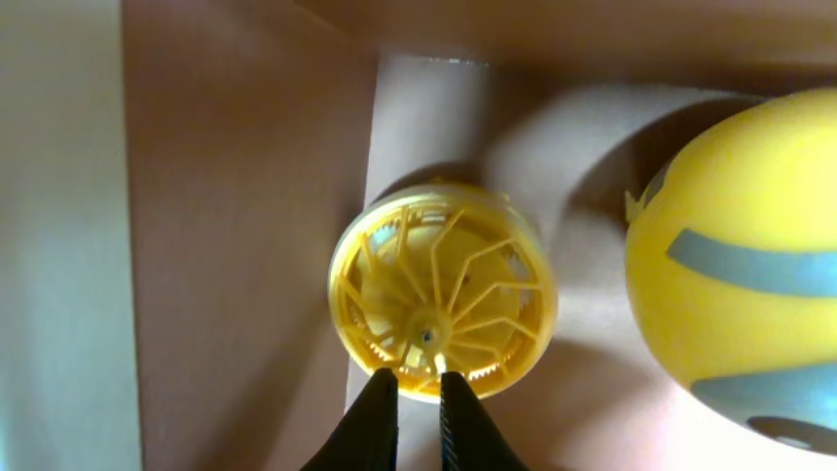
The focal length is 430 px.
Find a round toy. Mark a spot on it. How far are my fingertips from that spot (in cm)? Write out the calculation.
Where the fingertips would meet: pixel (416, 387), depth ≈ 9.5 cm
Round toy: pixel (730, 262), depth ≈ 6.8 cm
Ahead = object depth − fingertip depth = 6.8 − 9.5 = -2.7 cm
Right of the fingertips ≈ 5.1 cm
Down from the fingertips ≈ -3.0 cm
Straight-line distance = √(ahead² + right² + down²) = √((-2.7)² + 5.1² + (-3.0)²) = 6.5 cm
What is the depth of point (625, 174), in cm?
10.7
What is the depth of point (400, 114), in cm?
11.7
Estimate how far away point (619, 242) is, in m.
0.111
